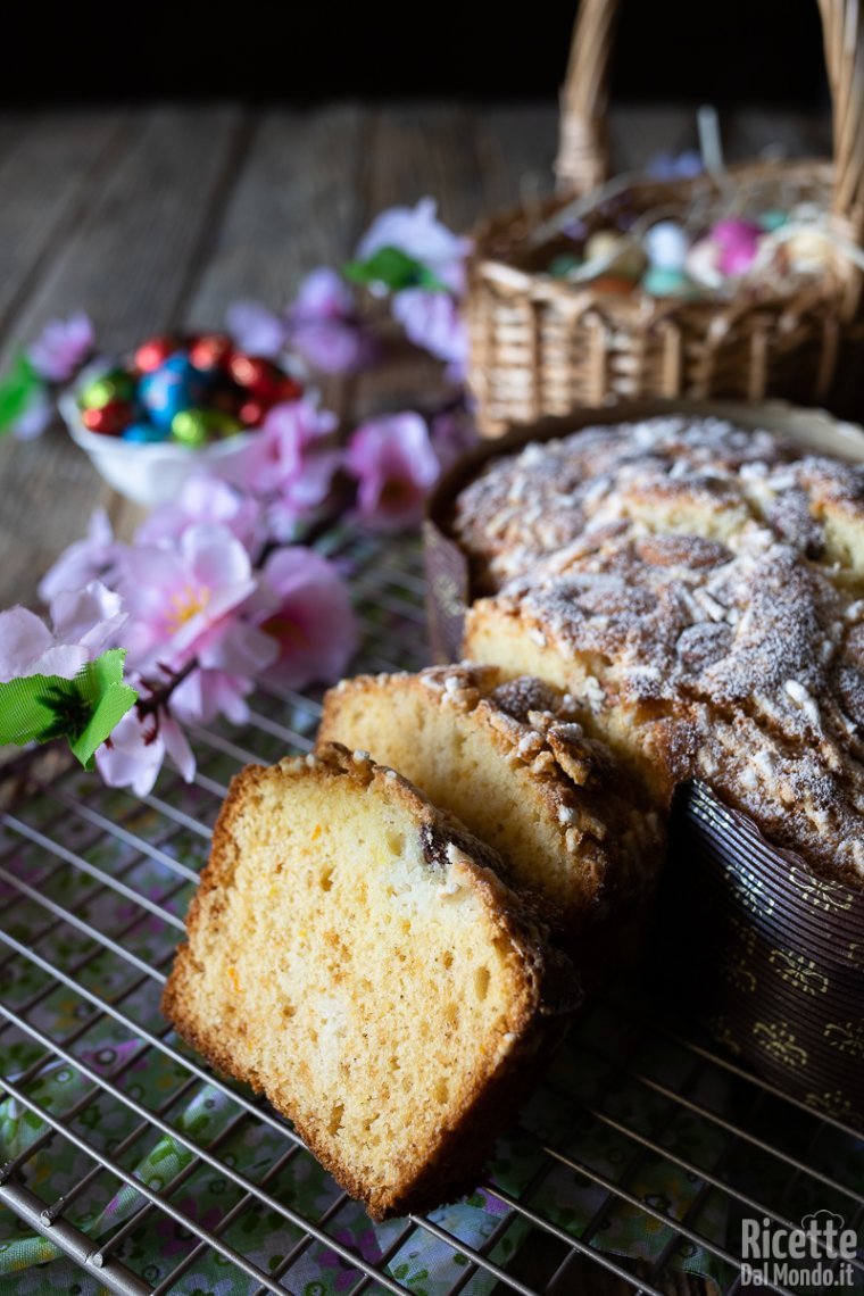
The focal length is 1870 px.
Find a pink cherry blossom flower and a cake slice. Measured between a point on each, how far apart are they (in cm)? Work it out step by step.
Pink cherry blossom flower: pixel (182, 594), depth ~ 59.8 cm
Cake slice: pixel (365, 973), depth ~ 48.5 cm
Difference across the image ~ 12.0 cm
Depth difference = 59.8 - 48.5 = 11.3 cm
Straight-line distance = sqrt(difference across the image**2 + depth difference**2) = sqrt(12.0**2 + 11.3**2) = 16.5 cm
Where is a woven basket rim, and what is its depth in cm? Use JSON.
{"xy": [641, 298], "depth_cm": 65.8}
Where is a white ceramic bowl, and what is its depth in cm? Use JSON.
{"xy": [150, 459], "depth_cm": 72.5}
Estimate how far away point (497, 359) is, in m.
0.702
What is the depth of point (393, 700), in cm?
53.1
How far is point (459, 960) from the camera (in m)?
0.471
